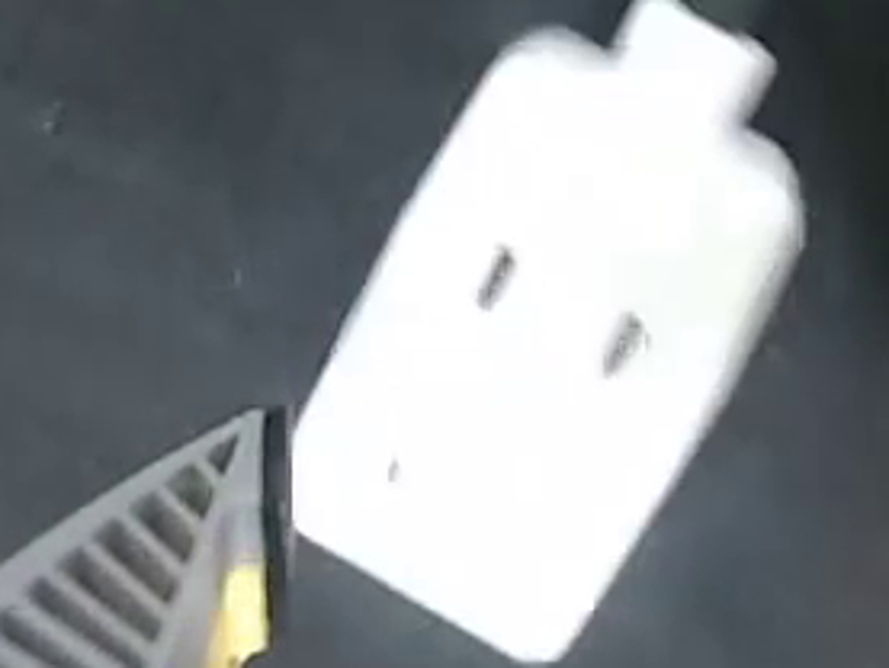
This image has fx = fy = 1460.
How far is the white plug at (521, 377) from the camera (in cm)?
13.2
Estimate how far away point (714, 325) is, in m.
0.124
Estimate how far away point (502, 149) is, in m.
0.127
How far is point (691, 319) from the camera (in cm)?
12.4
